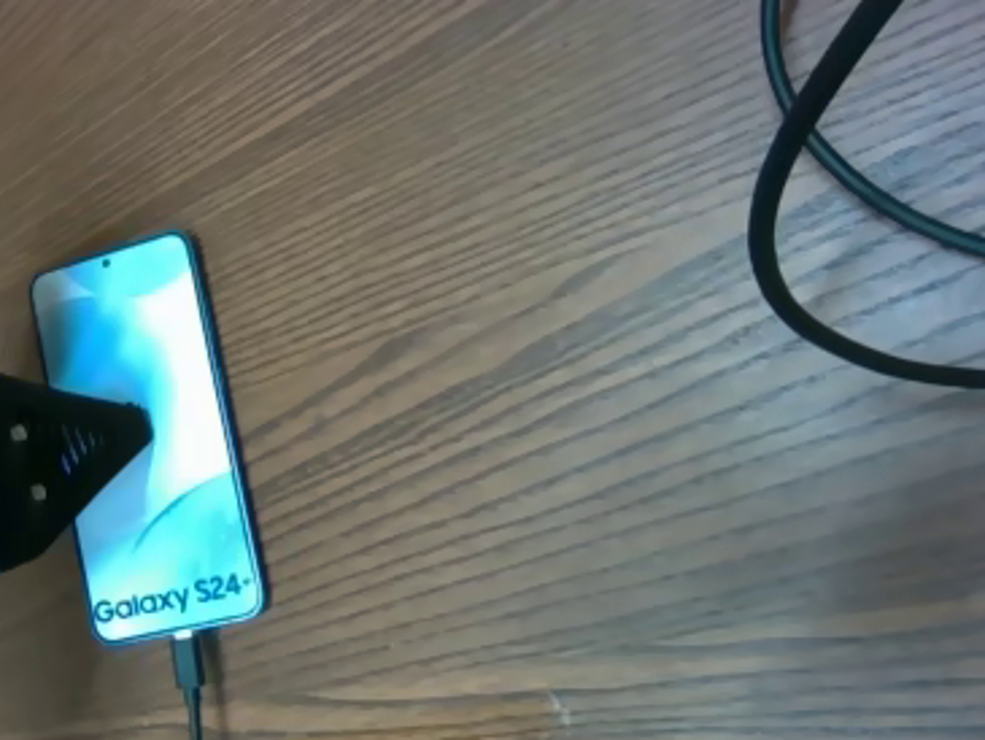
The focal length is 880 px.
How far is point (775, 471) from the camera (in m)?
0.25
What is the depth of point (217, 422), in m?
0.35
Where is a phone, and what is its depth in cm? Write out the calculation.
Location: (168, 549)
Opposite edges: (108, 253), (184, 629)
Span in pixels = sqrt((184 - 108)^2 + (629 - 253)^2) = 384 px
Real span: about 16.2 cm
Depth = focal length * real span / span in pixels = 880 * 16.2 / 384 = 37.1 cm
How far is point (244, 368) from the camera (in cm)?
35.0
